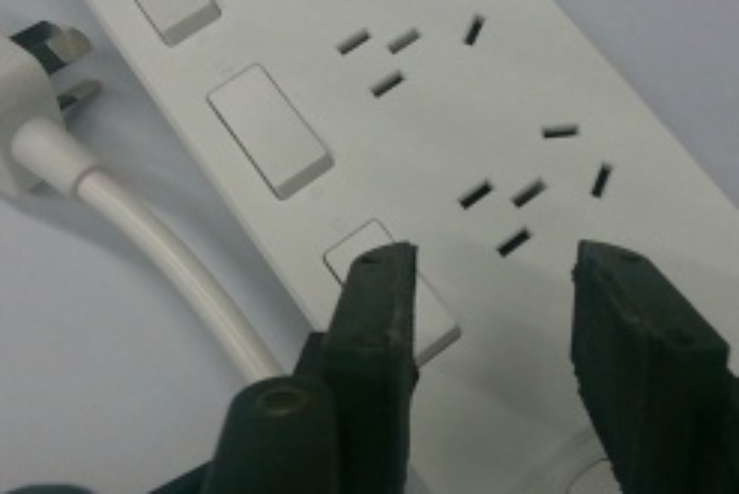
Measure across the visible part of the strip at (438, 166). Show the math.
True size ≈ 8.5 cm
Edge pixels: (290, 295), (587, 39)
Size in the image = sqrt((587 - 290)^2 + (295 - 39)^2) = 392 px
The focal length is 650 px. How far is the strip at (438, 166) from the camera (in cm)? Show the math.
Distance from the camera = focal length * true size / size in the image = 650 * 8.5 / 392 = 14.1 cm
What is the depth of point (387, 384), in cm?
7.2
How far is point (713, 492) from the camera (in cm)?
7.2
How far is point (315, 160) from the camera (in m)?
0.133
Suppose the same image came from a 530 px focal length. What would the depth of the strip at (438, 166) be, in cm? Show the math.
Distance from the camera = focal length * true size / size in the image = 530 * 8.5 / 392 = 11.5 cm
